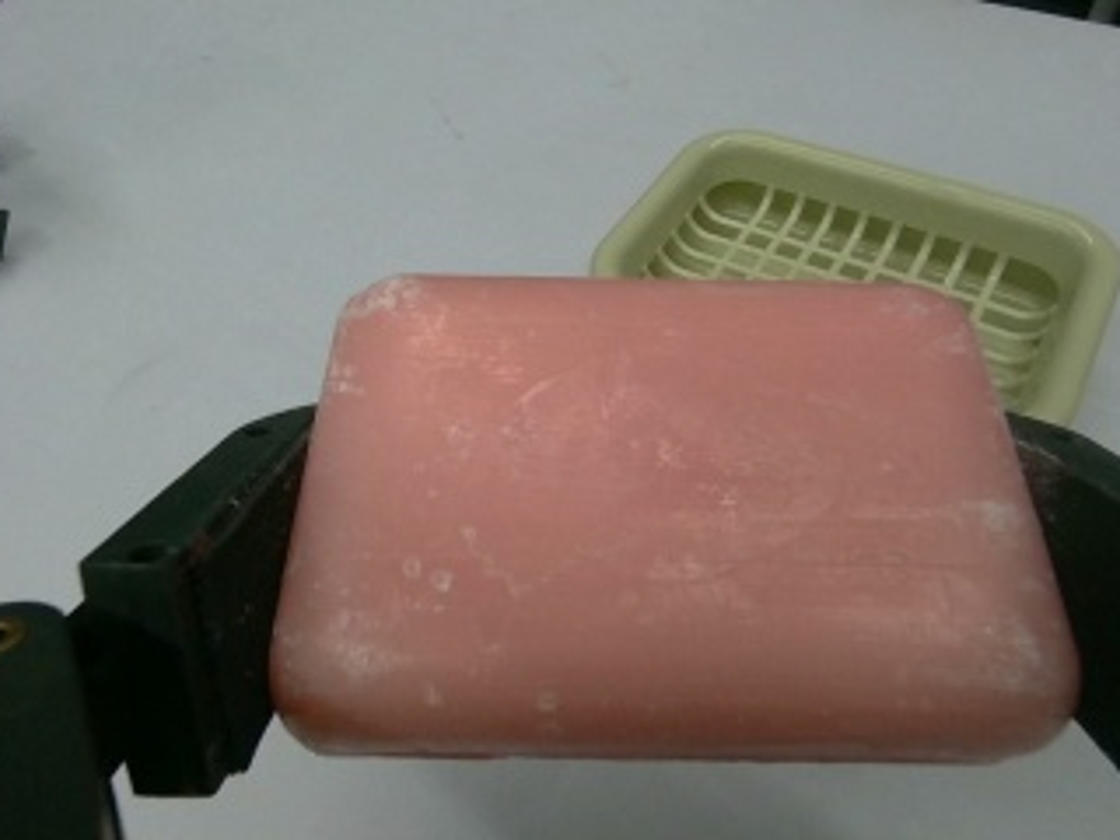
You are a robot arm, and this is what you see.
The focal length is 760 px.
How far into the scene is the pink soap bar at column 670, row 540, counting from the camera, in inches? 2.8 in.
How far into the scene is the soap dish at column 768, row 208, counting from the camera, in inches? 9.2 in.
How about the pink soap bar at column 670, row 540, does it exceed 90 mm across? Nope.
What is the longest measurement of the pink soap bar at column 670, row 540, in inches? 2.8 in.
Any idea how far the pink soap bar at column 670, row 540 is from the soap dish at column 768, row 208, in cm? 18.8 cm.
